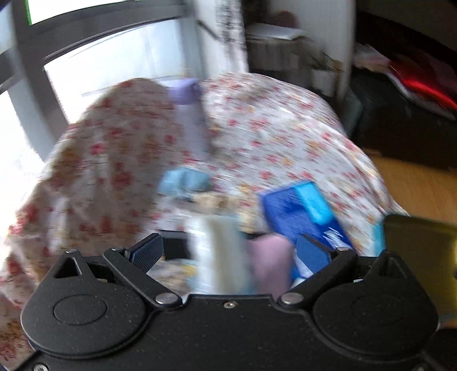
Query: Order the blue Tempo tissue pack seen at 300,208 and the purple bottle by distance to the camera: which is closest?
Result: The blue Tempo tissue pack
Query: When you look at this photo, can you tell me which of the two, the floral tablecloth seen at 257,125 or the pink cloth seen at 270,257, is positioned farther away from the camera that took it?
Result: The floral tablecloth
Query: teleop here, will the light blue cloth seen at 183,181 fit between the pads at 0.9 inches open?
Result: No
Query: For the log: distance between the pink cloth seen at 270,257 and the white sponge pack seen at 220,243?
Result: 2.5 inches
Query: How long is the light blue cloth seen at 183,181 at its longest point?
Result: 3.7 inches
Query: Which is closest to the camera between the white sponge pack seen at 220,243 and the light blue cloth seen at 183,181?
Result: The white sponge pack
